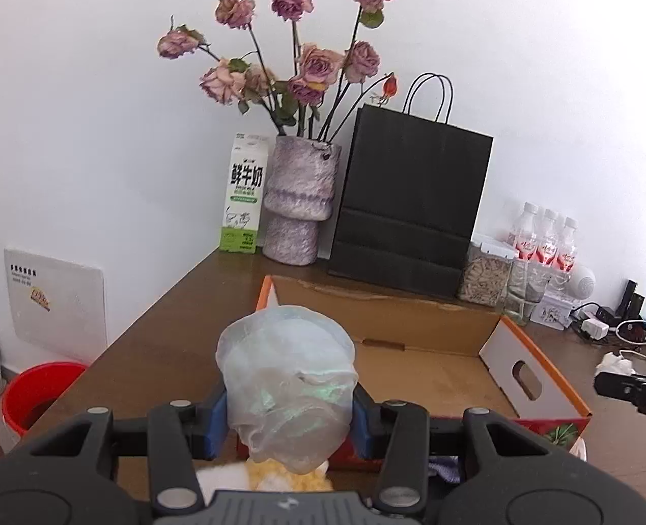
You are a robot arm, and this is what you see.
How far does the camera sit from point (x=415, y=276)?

Its depth is about 721 millimetres.

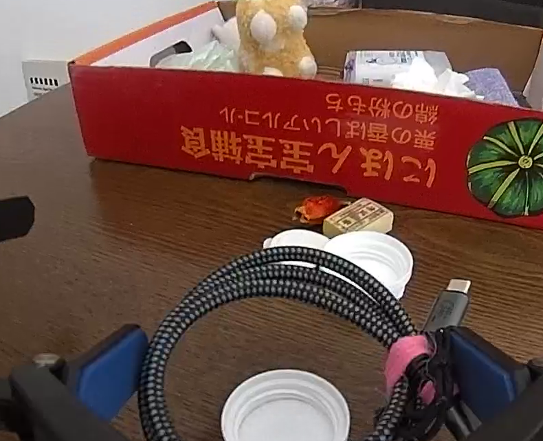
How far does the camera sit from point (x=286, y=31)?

Its depth is about 386 millimetres.

